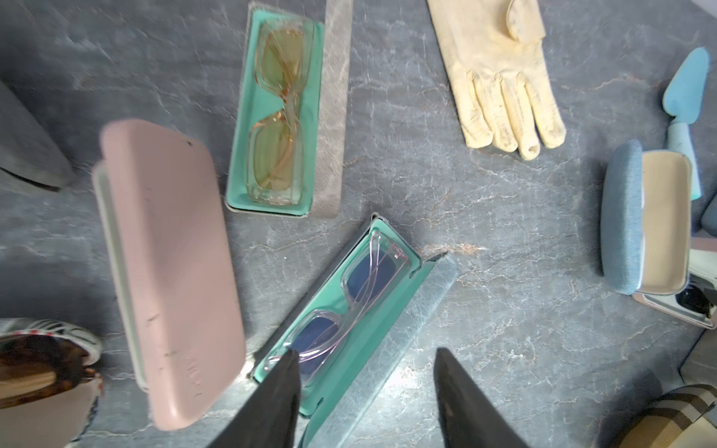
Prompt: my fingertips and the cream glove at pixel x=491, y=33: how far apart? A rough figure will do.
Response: 34 centimetres

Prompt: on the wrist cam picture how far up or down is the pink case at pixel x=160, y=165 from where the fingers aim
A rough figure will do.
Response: Up 5 centimetres

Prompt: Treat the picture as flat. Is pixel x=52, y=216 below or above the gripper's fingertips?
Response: Above

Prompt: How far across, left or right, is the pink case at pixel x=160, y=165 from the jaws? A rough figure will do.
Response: Left 11 centimetres

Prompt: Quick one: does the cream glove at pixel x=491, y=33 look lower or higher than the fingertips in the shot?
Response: Higher

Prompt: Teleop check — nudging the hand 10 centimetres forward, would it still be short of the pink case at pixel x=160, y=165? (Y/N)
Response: N

